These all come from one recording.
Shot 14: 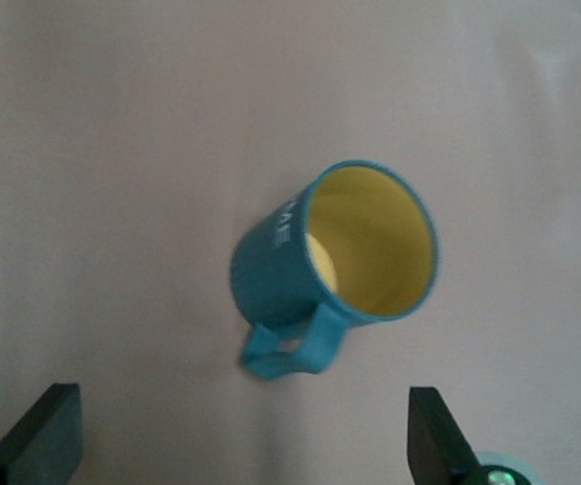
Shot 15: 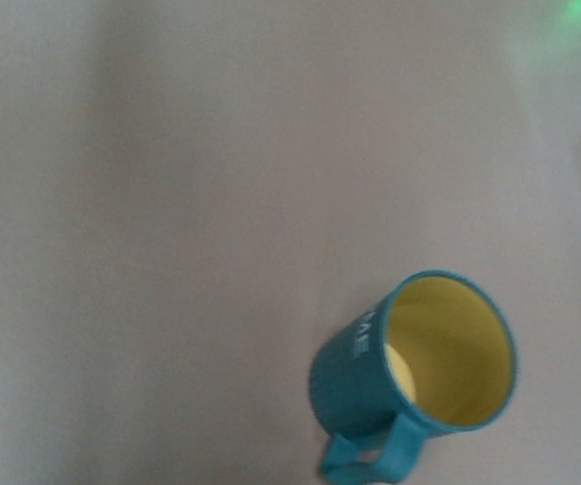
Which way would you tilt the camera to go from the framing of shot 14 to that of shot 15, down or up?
up
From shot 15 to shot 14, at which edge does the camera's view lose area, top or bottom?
top
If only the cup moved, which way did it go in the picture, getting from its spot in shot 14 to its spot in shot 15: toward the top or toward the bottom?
toward the bottom
